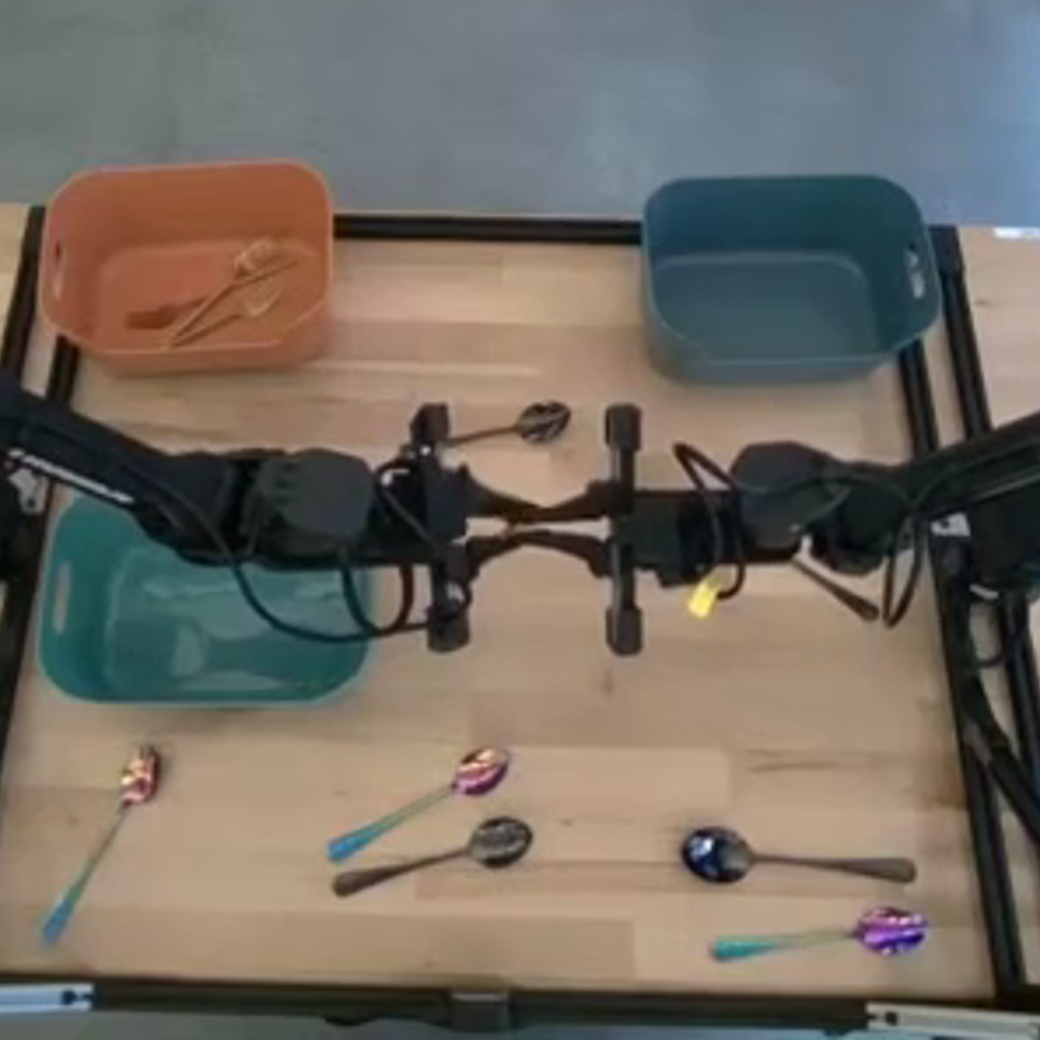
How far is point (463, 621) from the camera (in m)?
0.792
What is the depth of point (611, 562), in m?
0.812
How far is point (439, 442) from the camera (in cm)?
82.9
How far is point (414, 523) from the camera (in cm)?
76.8
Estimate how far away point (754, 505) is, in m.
0.733
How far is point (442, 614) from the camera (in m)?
0.793
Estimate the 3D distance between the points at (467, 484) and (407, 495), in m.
0.062
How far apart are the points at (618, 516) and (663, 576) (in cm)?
8.7
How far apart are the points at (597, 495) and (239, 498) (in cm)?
25.5
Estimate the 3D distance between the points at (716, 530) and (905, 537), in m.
0.133
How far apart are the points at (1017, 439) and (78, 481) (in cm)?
61.5
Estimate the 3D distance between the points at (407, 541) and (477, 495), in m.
0.081
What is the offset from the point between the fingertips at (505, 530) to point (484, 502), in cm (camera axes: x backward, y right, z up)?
-0.9, -1.5, 2.0
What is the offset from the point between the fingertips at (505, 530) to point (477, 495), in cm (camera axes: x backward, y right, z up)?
-0.3, -2.1, 2.6
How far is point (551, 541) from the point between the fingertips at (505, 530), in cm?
3.5
